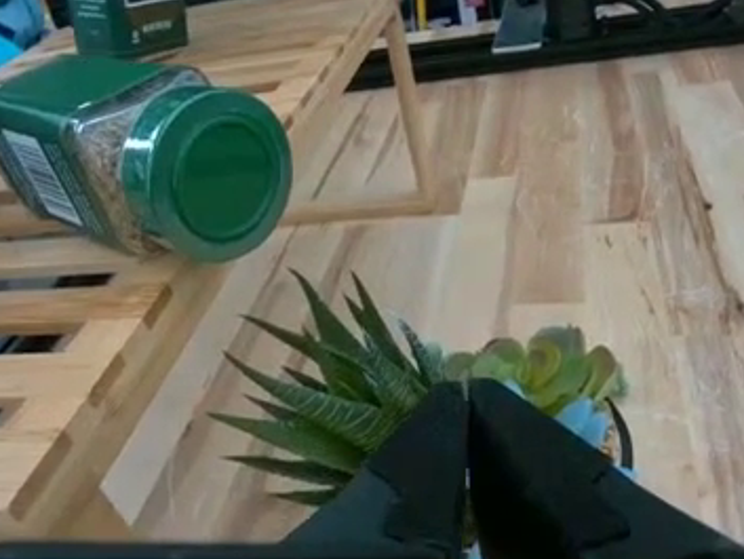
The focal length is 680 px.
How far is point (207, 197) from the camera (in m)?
0.174
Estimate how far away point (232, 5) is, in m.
0.465
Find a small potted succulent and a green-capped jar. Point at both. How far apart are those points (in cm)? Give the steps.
Small potted succulent: pixel (336, 410), depth ≈ 23.8 cm
Green-capped jar: pixel (144, 155), depth ≈ 16.5 cm
Offset in the image plane ≈ 8.4 cm
Depth offset = 23.8 - 16.5 = 7.3 cm
Distance = sqrt(offset in the image plane^2 + depth offset^2) = sqrt(8.4^2 + 7.3^2) = 11.1 cm
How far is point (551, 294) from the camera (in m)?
0.428
